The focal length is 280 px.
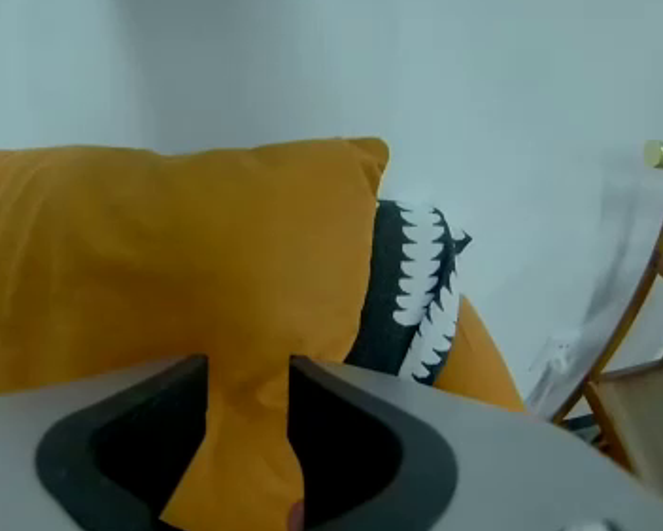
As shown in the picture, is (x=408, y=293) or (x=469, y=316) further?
(x=469, y=316)

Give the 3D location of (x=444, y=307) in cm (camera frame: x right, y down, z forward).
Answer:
(12.0, 4.5, 30.9)

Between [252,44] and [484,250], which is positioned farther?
[484,250]

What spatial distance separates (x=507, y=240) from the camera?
0.375m

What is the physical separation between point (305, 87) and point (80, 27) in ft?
1.019

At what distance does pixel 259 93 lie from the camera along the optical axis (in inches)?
10.47

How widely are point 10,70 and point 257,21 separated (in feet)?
1.373

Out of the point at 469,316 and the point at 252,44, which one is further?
the point at 469,316

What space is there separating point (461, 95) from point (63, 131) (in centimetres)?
52.7

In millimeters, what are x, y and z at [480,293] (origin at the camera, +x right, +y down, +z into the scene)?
(217, 44, 419)

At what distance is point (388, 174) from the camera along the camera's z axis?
32.3cm

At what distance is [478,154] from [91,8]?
19.88 inches

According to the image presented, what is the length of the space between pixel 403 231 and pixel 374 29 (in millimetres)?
209

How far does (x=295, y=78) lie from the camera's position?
260 millimetres

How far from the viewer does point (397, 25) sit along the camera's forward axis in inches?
9.22

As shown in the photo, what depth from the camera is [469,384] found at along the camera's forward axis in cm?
28.8

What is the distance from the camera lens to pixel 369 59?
0.253m

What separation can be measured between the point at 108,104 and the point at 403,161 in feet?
1.234

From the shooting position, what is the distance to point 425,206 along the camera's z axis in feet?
1.075

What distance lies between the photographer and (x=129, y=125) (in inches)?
10.69

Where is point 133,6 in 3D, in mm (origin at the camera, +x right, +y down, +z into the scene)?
(-209, -296, 190)
